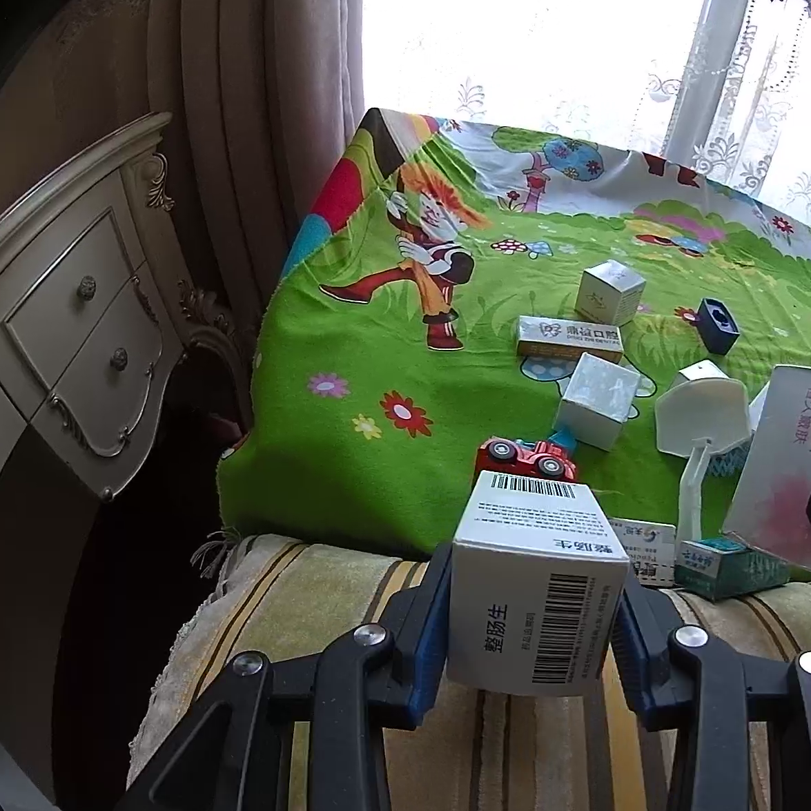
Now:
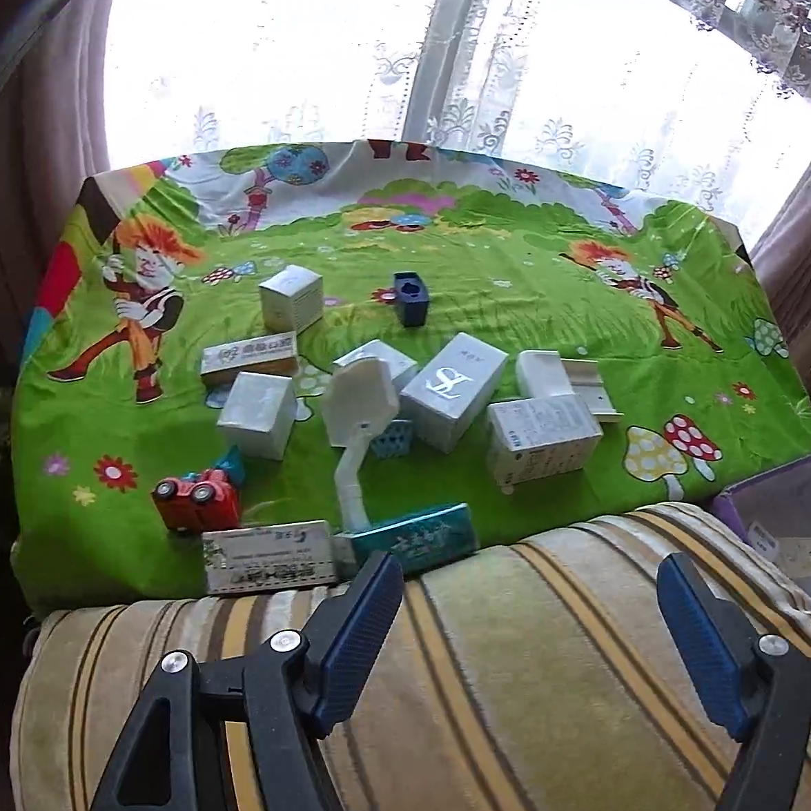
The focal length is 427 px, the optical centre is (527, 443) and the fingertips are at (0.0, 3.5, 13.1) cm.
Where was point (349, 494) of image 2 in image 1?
[694, 504]
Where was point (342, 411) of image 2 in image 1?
[677, 421]
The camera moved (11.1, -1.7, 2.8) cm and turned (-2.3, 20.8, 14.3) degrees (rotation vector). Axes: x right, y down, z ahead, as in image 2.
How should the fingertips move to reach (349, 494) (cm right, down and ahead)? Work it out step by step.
Match in image 1: (694, 504)
Lens distortion: too large to triangulate
Depth ≈ 22.1 cm
Right of the camera ≈ -9.8 cm
Down from the camera ≈ 2.8 cm
From the fingertips = (right, down, depth) - fingertips = (-9.8, 2.8, 22.1) - (0.0, 3.5, 13.1) = (-9.8, -0.7, 9.0) cm
Between the fingers? no
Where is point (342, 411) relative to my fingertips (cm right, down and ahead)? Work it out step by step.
Match in image 1: (677, 421)
Lens distortion: too large to triangulate
Depth ≈ 25.1 cm
Right of the camera ≈ -11.7 cm
Down from the camera ≈ -2.0 cm
From the fingertips = (right, down, depth) - fingertips = (-11.7, -2.0, 25.1) - (0.0, 3.5, 13.1) = (-11.7, -5.5, 12.0) cm
Between the fingers? no
